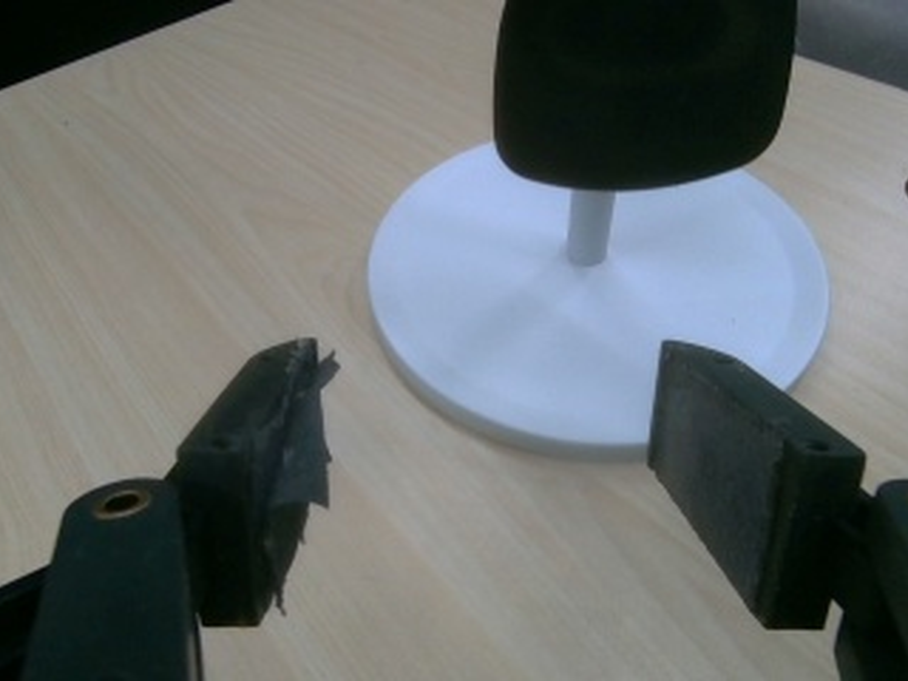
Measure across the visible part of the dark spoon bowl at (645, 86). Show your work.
Real size ~ 7.9 cm
Edges: (495, 95), (784, 95)
Apparent size = 784 - 495 = 289 px
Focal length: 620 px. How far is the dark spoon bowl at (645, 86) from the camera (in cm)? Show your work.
Depth = focal length * real size / apparent size = 620 * 7.9 / 289 = 16.9 cm
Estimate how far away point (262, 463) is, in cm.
7.3
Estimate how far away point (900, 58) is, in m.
1.72
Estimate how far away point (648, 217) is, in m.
0.30
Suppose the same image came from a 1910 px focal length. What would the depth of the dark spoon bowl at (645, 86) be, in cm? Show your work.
Depth = focal length * real size / apparent size = 1910 * 7.9 / 289 = 52.2 cm
